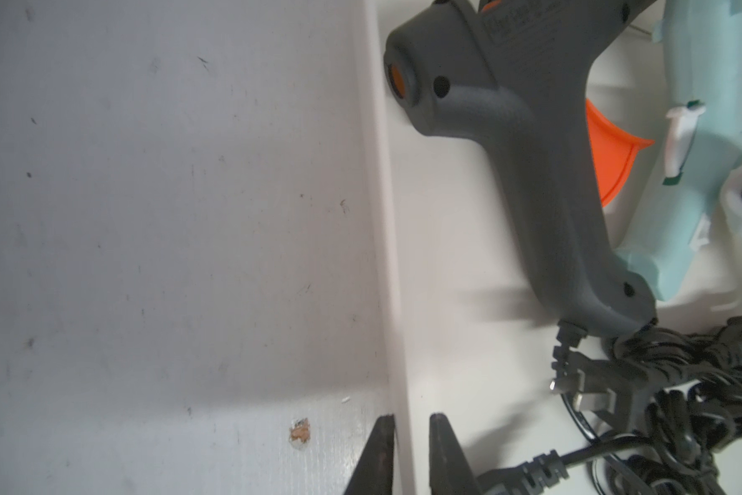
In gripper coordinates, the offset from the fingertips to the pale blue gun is 134 millimeters right, 113 millimeters up and 78 millimeters forward.
